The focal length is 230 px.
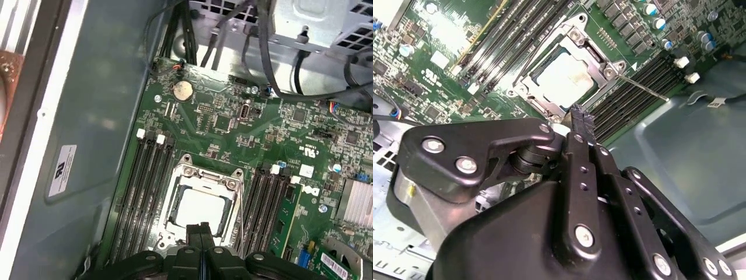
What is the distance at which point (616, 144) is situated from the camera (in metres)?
0.26

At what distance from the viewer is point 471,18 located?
0.19 metres

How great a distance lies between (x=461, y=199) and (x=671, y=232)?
8.4 cm

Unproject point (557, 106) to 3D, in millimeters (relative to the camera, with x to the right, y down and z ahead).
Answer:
(-1, -32, 230)

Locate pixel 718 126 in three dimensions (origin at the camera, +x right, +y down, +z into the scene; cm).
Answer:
(12.6, -1.0, 18.1)

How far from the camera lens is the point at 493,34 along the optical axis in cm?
19.6

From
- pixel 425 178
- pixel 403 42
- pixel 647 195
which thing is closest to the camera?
pixel 425 178

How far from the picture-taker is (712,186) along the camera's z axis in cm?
15.5

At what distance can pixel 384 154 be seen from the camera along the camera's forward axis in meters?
0.26

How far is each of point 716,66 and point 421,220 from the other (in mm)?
258

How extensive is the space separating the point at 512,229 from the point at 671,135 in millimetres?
191

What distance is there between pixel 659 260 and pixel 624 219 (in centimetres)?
1.7

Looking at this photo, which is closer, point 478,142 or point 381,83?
point 478,142

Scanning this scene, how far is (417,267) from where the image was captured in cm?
24.7

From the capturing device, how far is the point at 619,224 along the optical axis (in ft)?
0.27

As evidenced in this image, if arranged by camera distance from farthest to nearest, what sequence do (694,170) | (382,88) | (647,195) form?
(382,88), (694,170), (647,195)

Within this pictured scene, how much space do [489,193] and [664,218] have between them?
0.895ft

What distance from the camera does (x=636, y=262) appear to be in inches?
2.61

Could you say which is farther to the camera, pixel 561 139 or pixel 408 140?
pixel 561 139

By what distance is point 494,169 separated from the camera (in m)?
0.10

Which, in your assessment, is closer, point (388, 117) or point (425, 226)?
point (425, 226)

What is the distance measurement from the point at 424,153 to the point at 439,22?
0.578 feet

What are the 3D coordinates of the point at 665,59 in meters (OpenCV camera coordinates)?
(0.097, -0.072, 0.206)
